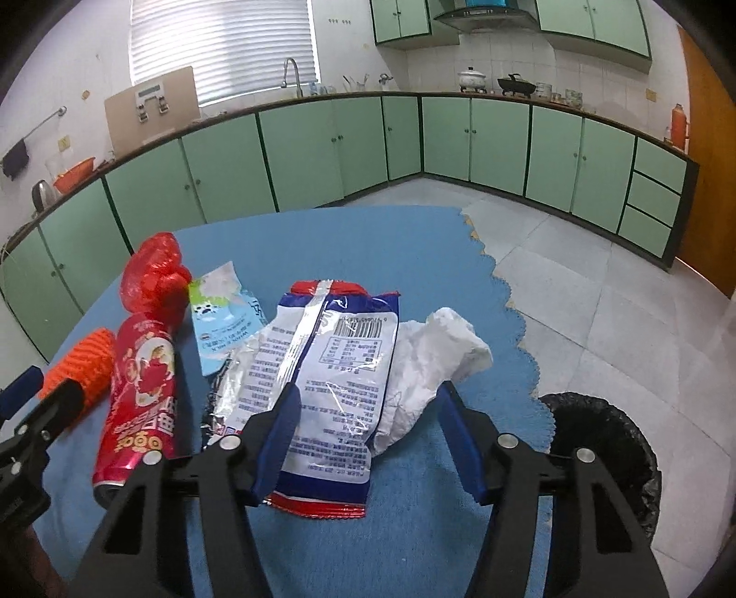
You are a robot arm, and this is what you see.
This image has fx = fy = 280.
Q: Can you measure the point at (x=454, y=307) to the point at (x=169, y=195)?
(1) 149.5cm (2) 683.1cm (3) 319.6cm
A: (1)
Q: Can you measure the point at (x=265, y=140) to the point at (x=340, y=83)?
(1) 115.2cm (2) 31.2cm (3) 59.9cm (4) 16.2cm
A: (1)
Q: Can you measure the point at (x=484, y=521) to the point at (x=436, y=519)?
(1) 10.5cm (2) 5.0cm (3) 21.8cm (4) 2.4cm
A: (4)
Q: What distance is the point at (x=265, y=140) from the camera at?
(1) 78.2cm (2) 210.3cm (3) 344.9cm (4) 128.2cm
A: (4)
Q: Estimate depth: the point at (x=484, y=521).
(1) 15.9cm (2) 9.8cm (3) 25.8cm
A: (2)
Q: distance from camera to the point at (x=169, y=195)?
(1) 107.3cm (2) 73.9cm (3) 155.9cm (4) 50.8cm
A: (1)
